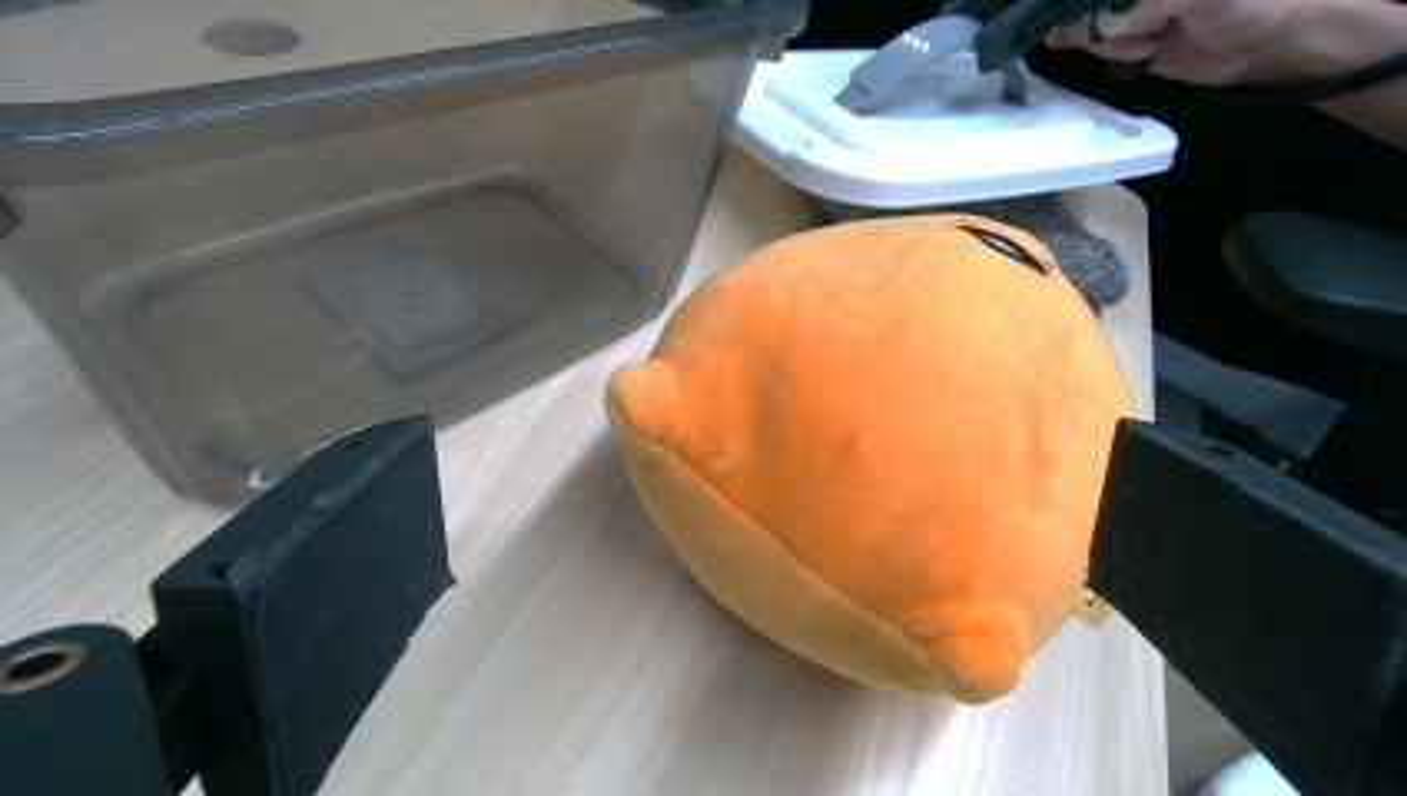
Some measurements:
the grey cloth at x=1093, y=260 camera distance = 37.5 centimetres
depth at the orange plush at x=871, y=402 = 15.1 centimetres
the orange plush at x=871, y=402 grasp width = 11.0 centimetres
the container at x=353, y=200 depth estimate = 16.0 centimetres
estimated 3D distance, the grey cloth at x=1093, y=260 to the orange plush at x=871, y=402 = 29.1 centimetres
